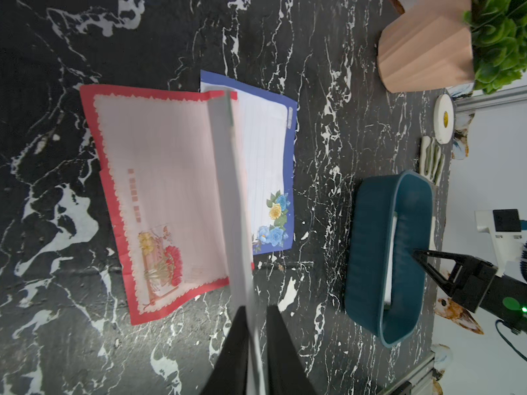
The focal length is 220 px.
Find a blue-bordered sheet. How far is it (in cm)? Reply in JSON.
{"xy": [264, 154], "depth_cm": 23.8}
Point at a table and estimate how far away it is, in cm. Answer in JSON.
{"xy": [53, 102], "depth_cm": 14.1}
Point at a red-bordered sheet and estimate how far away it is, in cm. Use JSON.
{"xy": [155, 191], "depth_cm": 17.2}
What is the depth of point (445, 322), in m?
0.666
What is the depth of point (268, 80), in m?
0.241
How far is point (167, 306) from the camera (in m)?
0.178
